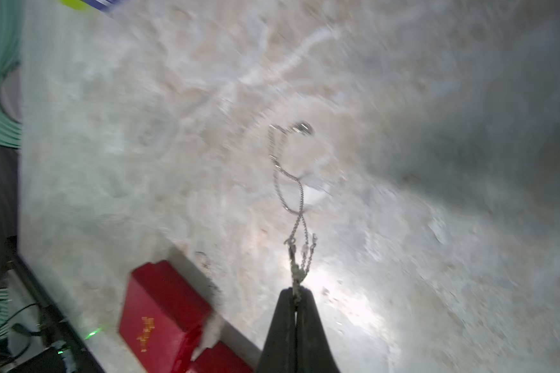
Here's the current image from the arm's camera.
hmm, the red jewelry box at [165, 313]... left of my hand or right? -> left
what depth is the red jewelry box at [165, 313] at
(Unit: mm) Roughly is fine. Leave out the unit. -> 191
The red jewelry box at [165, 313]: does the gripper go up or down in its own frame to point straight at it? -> down
